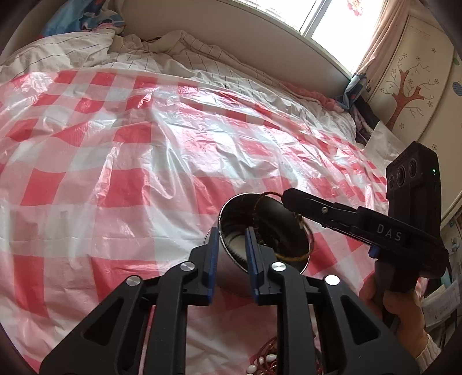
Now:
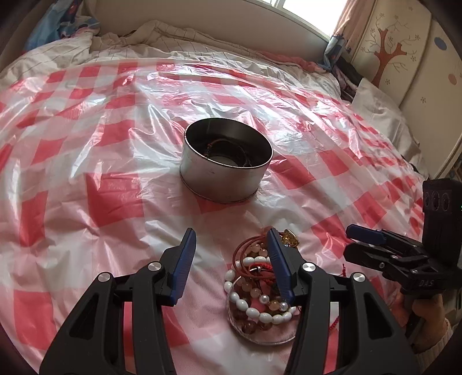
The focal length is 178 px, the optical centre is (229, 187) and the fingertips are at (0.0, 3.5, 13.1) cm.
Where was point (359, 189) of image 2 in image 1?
[369, 263]
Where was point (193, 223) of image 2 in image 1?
[219, 321]
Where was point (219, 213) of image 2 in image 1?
[244, 309]
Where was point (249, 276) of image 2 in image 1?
[270, 372]
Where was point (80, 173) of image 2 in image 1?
[83, 255]
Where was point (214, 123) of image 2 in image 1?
[248, 200]
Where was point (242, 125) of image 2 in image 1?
[279, 204]
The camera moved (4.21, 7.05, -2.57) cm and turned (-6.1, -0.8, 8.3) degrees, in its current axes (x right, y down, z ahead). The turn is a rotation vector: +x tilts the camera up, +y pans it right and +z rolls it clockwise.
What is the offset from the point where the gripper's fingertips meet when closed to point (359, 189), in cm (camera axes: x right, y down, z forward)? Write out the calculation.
Same point in image 1: (369, 263)
Lens distortion: too large to triangulate
Estimated depth: about 24.8 cm
Right of the camera: about 22.4 cm
Down from the camera: about 0.2 cm
From the fingertips = (right, down, depth) - fingertips = (22.4, 0.2, 24.8) - (0.0, 3.5, 13.1) = (22.4, -3.3, 11.7) cm
If I closed now, would that point be between the fingertips? no
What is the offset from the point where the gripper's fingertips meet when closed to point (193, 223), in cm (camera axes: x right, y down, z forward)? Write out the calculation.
Same point in image 1: (219, 321)
Lens distortion: too large to triangulate
Estimated depth: about 15.5 cm
Right of the camera = (x - centre x) * depth / focal length = (193 - 229) * 15.5 / 178 = -3.1 cm
Down from the camera = (y - centre y) * depth / focal length = (223 - 187) * 15.5 / 178 = 3.1 cm
From the fingertips = (right, down, depth) - fingertips = (-3.1, 3.1, 15.5) - (0.0, 3.5, 13.1) = (-3.1, -0.4, 2.4) cm
If I closed now, would that point be between the fingertips? no
